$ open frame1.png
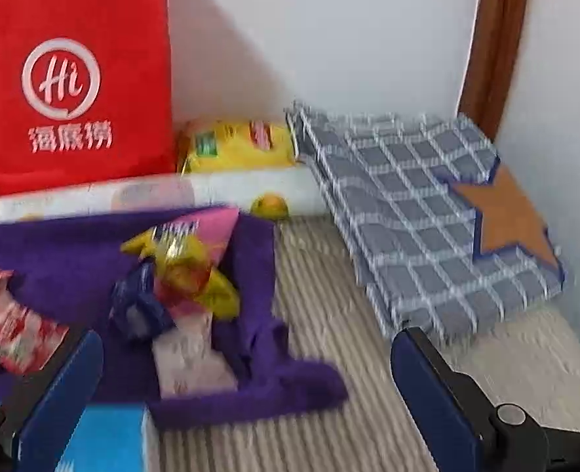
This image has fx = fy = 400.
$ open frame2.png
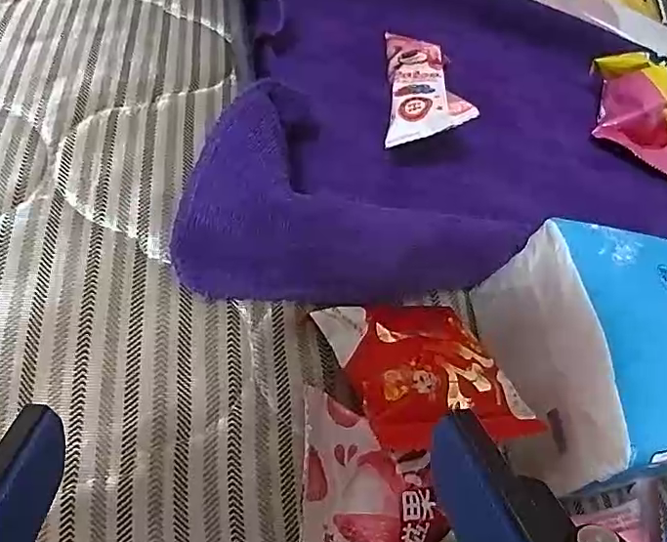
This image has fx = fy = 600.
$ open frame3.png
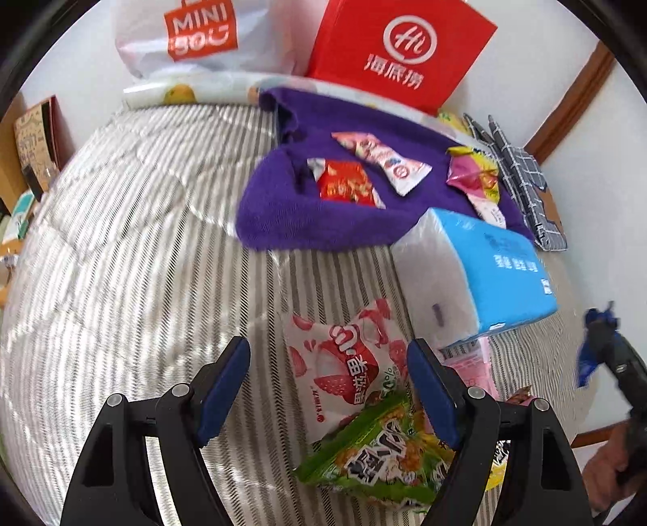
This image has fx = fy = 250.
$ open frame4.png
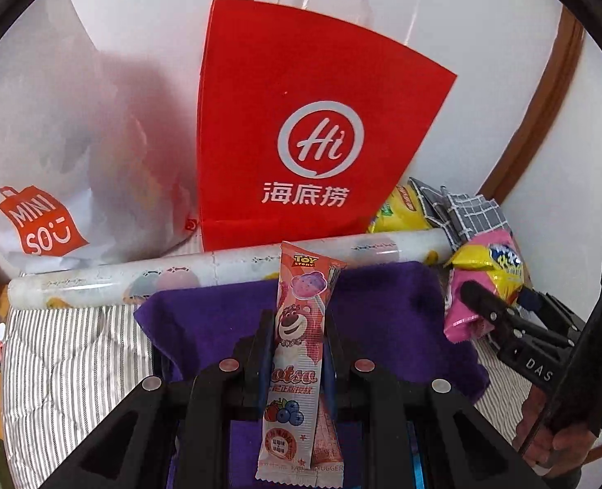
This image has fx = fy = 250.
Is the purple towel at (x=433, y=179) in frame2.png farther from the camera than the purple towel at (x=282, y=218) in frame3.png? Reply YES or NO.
YES
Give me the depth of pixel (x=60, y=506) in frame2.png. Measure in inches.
5.6 inches
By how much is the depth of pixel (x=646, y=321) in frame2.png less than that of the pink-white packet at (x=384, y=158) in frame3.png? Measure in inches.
1.4 inches
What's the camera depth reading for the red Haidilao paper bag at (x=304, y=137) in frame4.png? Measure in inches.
8.4 inches
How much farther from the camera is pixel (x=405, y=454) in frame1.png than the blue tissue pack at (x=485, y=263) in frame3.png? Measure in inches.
4.4 inches
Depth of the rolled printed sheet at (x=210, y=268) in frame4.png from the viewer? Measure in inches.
9.0 inches
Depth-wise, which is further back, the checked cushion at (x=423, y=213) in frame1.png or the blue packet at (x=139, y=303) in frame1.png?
The checked cushion
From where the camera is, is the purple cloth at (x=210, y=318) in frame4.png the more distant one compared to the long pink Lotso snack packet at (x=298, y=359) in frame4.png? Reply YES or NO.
YES
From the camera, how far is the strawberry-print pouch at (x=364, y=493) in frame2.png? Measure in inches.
6.1 inches
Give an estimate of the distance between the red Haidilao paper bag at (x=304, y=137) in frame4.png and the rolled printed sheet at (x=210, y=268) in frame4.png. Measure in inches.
5.9 inches
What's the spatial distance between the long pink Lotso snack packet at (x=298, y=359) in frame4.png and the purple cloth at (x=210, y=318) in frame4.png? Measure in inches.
6.4 inches
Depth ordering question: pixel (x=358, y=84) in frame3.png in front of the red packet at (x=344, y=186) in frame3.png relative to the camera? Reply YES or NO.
NO
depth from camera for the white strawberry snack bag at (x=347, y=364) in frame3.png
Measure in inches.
4.6 inches
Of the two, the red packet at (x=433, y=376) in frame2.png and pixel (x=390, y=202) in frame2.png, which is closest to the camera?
The red packet at (x=433, y=376) in frame2.png
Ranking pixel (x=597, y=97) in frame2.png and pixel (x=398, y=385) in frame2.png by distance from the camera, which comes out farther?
Pixel (x=597, y=97) in frame2.png
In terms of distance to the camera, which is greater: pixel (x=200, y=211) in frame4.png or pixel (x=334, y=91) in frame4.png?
Pixel (x=200, y=211) in frame4.png
